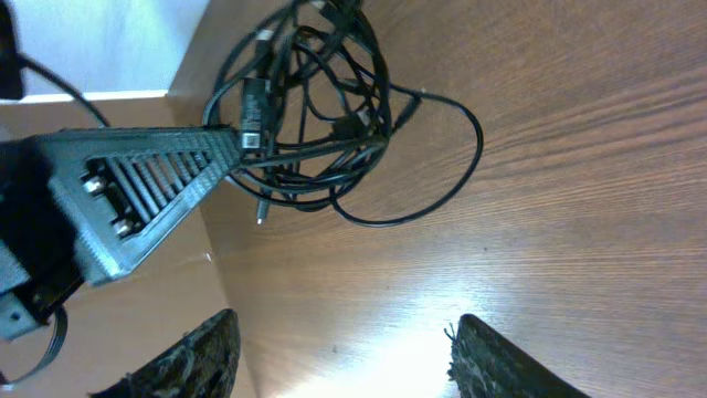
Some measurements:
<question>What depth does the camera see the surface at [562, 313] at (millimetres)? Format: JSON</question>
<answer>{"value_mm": 274}</answer>
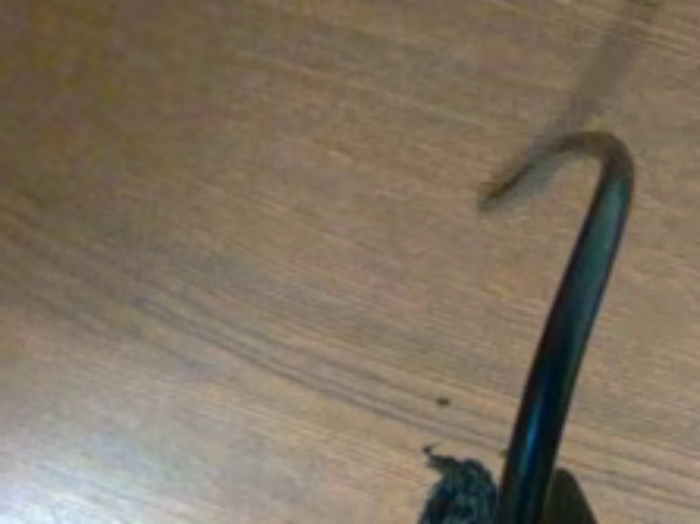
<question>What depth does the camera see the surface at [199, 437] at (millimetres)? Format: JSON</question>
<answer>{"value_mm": 424}</answer>
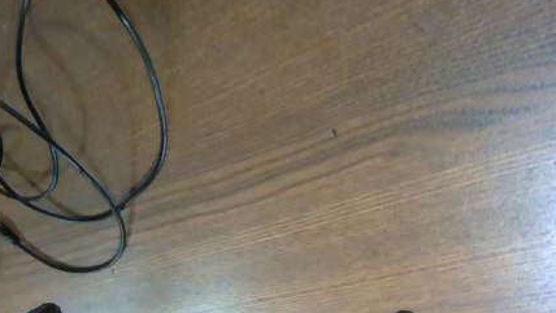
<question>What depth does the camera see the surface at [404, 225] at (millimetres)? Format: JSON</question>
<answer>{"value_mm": 249}</answer>
